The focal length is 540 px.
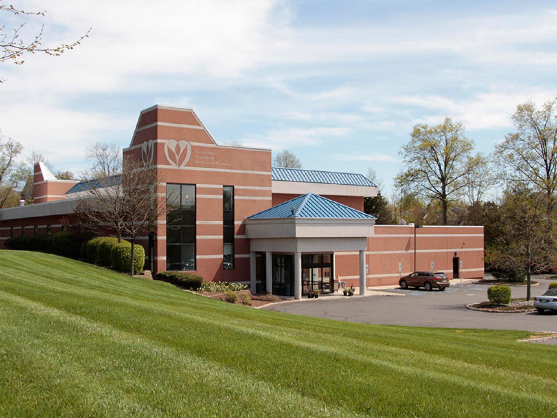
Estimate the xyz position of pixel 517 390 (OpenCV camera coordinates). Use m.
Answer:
(3.69, 2.80, 8.29)

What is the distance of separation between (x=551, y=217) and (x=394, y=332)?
23405 mm

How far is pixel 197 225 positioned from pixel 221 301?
11.5 metres

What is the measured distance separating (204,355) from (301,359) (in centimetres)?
158

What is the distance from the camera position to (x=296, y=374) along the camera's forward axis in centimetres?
780

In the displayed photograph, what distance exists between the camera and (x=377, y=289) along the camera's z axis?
44438 mm

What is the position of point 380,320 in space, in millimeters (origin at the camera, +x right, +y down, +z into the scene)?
(4787, 5265, 25312)

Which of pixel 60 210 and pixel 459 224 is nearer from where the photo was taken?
pixel 60 210

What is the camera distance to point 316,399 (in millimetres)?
6820

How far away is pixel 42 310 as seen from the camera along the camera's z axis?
38.2 ft

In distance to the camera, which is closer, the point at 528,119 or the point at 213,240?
the point at 213,240

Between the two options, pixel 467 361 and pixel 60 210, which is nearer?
pixel 467 361

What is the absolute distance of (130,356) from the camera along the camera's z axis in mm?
8234

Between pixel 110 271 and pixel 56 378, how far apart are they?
25510mm

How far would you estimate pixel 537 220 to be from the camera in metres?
32.8

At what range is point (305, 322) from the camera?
16797 millimetres

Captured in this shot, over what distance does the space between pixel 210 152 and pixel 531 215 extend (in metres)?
21.2

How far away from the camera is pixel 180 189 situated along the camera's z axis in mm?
36438

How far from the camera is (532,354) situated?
1355cm

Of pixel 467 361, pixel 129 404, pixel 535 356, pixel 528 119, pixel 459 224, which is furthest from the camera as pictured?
pixel 459 224

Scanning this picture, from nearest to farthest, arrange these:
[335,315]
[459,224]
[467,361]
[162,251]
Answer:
[467,361]
[335,315]
[162,251]
[459,224]

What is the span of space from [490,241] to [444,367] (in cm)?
6020

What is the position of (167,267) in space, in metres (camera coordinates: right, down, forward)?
(-7.38, 3.90, 35.81)
